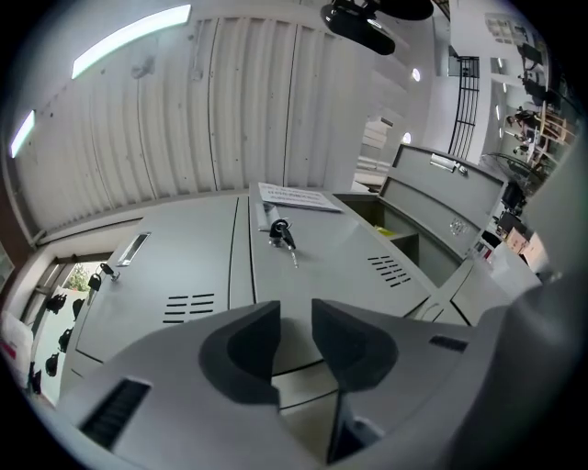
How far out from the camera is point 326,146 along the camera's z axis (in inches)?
52.93

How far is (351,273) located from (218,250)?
203 mm

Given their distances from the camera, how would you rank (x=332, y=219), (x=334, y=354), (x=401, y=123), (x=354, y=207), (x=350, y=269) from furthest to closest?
(x=401, y=123)
(x=354, y=207)
(x=332, y=219)
(x=350, y=269)
(x=334, y=354)

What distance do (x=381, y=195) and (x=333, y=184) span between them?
991mm

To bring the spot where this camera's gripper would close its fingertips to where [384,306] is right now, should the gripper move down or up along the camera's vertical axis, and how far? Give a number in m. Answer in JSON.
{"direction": "down", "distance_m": 0.034}

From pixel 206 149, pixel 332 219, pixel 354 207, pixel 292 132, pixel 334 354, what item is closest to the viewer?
pixel 334 354

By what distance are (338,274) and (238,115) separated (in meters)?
1.46

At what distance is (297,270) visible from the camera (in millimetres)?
159

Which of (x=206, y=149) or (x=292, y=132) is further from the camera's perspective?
(x=292, y=132)

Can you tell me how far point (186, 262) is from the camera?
0.579 ft

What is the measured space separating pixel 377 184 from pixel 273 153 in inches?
176.47

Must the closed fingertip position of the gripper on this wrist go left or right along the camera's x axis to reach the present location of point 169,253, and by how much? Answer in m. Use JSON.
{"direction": "left", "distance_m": 0.222}

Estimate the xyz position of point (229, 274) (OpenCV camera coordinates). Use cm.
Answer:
(-9.0, 5.5, 17.3)

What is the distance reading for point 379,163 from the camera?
13.179 feet

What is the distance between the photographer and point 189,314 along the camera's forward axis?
11.9 cm

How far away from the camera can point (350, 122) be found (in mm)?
1063

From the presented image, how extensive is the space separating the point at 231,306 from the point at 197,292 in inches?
1.96

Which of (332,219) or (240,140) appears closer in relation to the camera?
(332,219)

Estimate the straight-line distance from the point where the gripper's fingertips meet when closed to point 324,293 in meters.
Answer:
0.04

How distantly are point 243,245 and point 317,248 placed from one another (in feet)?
0.40

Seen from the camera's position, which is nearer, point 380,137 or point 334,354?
point 334,354

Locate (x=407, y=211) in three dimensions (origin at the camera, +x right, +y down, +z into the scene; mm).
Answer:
(419, -82, 433)

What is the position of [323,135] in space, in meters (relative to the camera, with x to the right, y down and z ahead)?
(0.298, -1.039, 1.268)

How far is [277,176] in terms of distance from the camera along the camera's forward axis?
1.42m

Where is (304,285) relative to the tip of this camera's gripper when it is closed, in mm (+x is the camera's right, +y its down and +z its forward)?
(2, 4, 37)

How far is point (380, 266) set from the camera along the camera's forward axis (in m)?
0.18

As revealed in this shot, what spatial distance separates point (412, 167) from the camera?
393 mm
